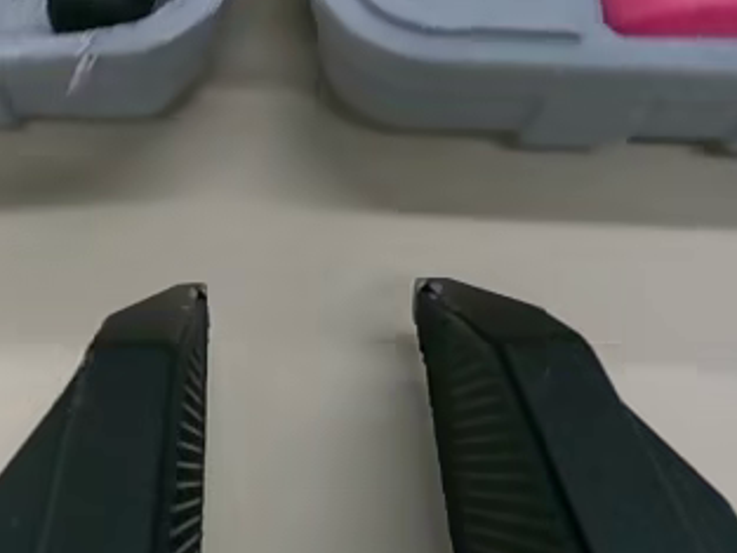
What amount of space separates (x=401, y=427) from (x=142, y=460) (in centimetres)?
4.4

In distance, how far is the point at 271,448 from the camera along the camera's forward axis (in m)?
0.101

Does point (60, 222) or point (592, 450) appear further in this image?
point (60, 222)

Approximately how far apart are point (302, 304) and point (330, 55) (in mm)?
30

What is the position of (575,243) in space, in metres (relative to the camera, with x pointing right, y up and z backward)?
(0.024, 0.004, -0.116)

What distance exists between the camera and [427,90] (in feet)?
0.353

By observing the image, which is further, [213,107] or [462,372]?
[213,107]

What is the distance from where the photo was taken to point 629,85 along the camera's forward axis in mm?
108

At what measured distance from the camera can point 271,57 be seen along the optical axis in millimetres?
123

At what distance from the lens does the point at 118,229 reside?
0.109 meters

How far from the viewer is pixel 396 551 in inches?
3.88

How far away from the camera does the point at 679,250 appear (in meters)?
0.118

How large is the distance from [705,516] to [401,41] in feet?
0.192

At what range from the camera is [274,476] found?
0.329ft

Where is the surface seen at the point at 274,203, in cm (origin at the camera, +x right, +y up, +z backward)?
(-1.2, 0.9, -11.3)

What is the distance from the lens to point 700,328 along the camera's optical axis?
0.371 ft

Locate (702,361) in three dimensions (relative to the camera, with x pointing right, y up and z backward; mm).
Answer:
(37, -9, -111)

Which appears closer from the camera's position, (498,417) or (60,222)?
(498,417)

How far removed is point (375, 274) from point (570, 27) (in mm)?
35

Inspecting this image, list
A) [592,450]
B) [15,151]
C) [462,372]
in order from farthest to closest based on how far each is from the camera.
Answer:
[15,151]
[462,372]
[592,450]

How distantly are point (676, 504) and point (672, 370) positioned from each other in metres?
0.046

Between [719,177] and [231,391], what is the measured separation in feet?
0.222

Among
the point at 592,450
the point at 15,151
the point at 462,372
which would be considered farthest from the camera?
the point at 15,151
